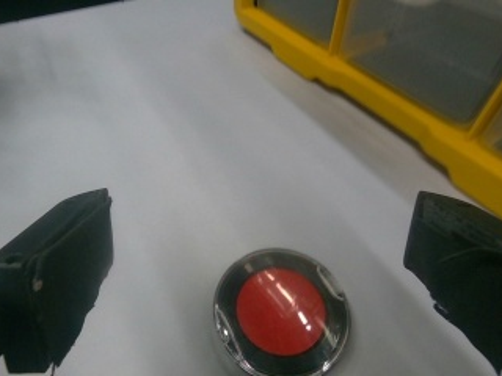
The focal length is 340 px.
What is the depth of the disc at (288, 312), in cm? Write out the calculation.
Actual size ≈ 6.0 cm
Edge pixels: (214, 312), (347, 312)
Size in the image = 347 - 214 = 133 px
Depth = focal length * actual size / size in the image = 340 * 6.0 / 133 = 15.3 cm
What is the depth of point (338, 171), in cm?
22.1
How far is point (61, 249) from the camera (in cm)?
6.8
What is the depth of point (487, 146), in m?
0.193
